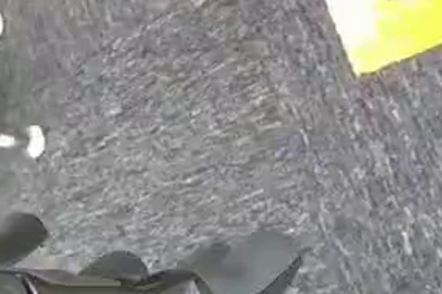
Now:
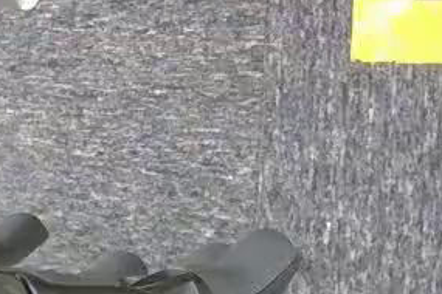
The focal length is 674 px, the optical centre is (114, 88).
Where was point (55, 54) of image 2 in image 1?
[78, 187]
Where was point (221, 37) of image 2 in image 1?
[229, 106]
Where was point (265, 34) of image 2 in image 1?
[269, 86]
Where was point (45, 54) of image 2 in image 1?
[69, 190]
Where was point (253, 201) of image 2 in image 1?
[323, 243]
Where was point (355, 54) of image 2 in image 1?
[359, 69]
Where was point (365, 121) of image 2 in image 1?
[394, 124]
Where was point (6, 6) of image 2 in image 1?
[16, 161]
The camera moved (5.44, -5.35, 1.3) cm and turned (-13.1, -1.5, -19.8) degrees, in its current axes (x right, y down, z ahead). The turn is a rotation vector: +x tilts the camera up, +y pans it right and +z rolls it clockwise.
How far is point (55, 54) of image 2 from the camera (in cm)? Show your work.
Match in image 1: (78, 187)
Lens distortion: small
Without the rotation = (78, 187) rotated by (13.1, 1.5, 19.8) degrees = (91, 20)
Parallax in x = 91 − 55 = 36 px
Pixels from centre = 91 − 114 = -23 px
Depth = (focal length × move right − pixels from centre × move ahead) / parallax = (674 × 5.44 − (-23) × 1.3) / 36 = (3666.56 − (-29.9)) / 36 = 3696.46 / 36 = 102.7 cm
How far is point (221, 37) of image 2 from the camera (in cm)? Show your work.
Match in image 1: (229, 106)
Lens distortion: small
Without the rotation = (229, 106) rotated by (13.1, 1.5, 19.8) degrees = (262, -5)
Parallax in y = -5 − 37 = -42 px
Pixels from centre = -5 − 88 = -93 px
Depth = (focal length × move down − pixels from centre × move ahead) / parallax = (674 × (-5.35) − (-93) × 1.3) / (-42) = (-3605.9 − (-120.9)) / (-42) = -3485 / (-42) = 83.0 cm
